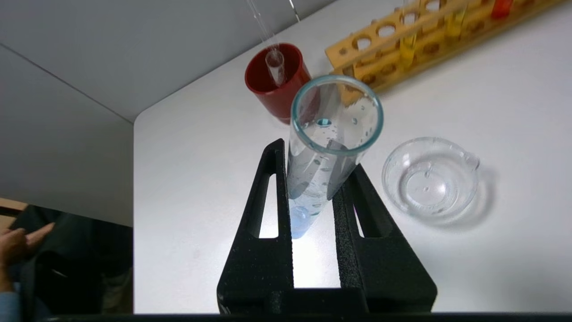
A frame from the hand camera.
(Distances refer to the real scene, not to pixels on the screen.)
Q: How far does the spot at pixel (x=79, y=203) sit from the spot at pixel (x=31, y=154)?
A: about 26.4 centimetres
Q: The spot at pixel (x=427, y=88) closer than 88 centimetres to the lens? Return a boolean.
A: true
Q: How far from the camera would you say the spot at pixel (x=478, y=88) is?
A: about 35.2 centimetres
